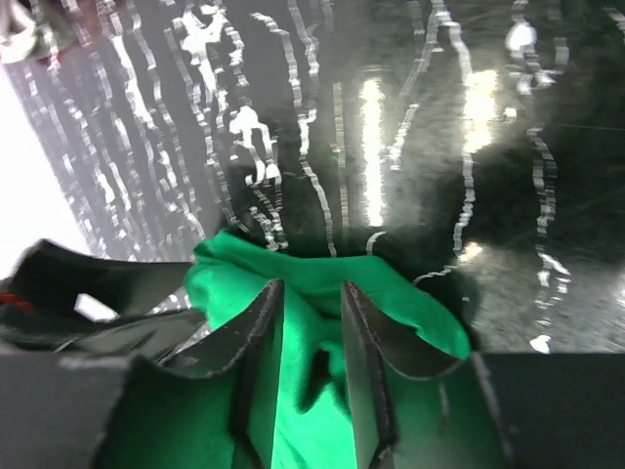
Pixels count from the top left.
**Question:** If the hand keeps moving straight where it points, how far until the fingertips are level with the green cloth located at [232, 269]?
**Answer:** Looks like 0.059 m.

**Question:** In order to align with the green cloth, should the arm translate left or right?
**Answer:** I'd say left.

